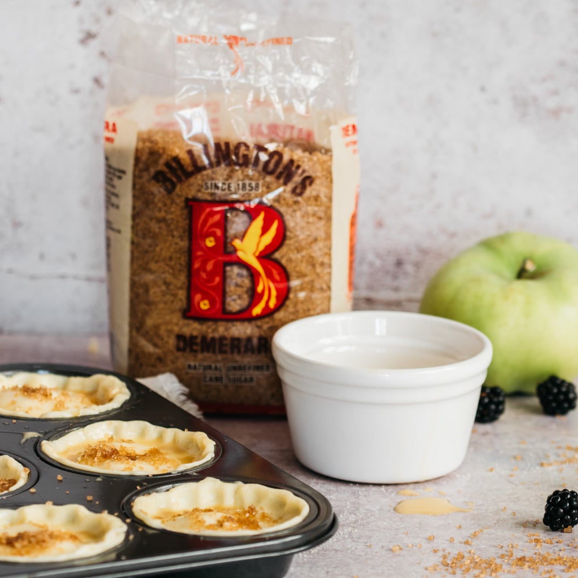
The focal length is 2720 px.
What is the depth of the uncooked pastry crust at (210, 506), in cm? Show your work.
Edges: (132, 507), (309, 507)
Actual size ≈ 7.4 cm
Size in pixels = 309 - 132 = 177 px
Distance from the camera = focal length * actual size / size in pixels = 2720 * 7.4 / 177 = 113.7 cm
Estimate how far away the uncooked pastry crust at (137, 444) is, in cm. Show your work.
Edges: (40, 447), (214, 447)
Actual size ≈ 7.6 cm
Size in pixels = 214 - 40 = 174 px
Distance from the camera = focal length * actual size / size in pixels = 2720 * 7.6 / 174 = 118.8 cm
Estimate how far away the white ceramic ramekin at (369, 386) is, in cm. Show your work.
Edges: (273, 358), (491, 358)
Actual size ≈ 9.6 cm
Size in pixels = 491 - 273 = 218 px
Distance from the camera = focal length * actual size / size in pixels = 2720 * 9.6 / 218 = 119.8 cm
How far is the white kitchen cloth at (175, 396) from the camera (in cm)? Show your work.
Edges: (137, 378), (203, 418)
Actual size ≈ 3.6 cm
Size in pixels = sqrt((203 - 137)^2 + (418 - 378)^2) = 77 px
Distance from the camera = focal length * actual size / size in pixels = 2720 * 3.6 / 77 = 127.2 cm
